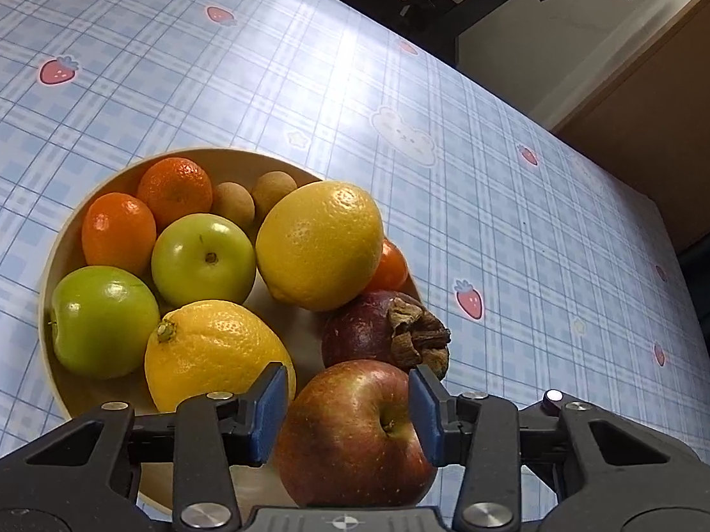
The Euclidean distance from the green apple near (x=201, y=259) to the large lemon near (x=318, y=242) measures 5.1 cm.
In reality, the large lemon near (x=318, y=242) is 5.6 cm wide.
